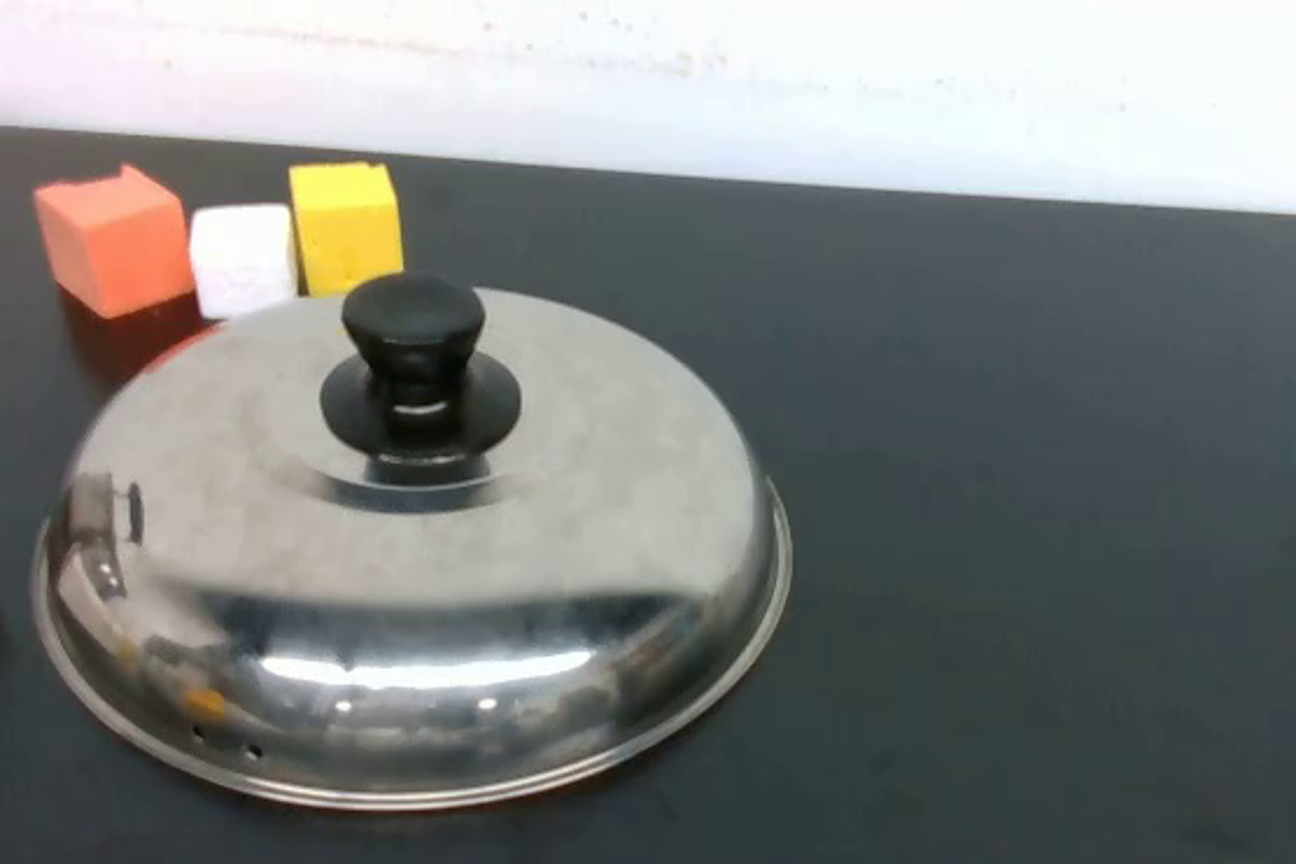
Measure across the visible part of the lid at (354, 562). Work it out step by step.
Real size ≈ 20.1 cm
Endpoints: (47, 645), (751, 455)
Size in the image = sqrt((751 - 47)^2 + (645 - 455)^2) = 729 px
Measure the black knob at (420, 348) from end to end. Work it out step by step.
Real size ≈ 5.2 cm
Endpoints: (420, 275), (420, 459)
Size in the image = 459 - 275 = 184 px
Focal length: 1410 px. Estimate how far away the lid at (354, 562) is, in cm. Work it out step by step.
Depth = focal length * real size / size in the image = 1410 * 20.1 / 729 = 38.9 cm
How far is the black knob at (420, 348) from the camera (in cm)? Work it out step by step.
Depth = focal length * real size / size in the image = 1410 * 5.2 / 184 = 39.8 cm
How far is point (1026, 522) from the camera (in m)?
0.46
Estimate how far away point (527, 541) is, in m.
0.37
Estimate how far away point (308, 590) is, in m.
0.35
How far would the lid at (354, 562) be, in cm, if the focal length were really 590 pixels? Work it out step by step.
Depth = focal length * real size / size in the image = 590 * 20.1 / 729 = 16.3 cm
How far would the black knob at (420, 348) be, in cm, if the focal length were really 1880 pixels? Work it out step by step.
Depth = focal length * real size / size in the image = 1880 * 5.2 / 184 = 53.1 cm
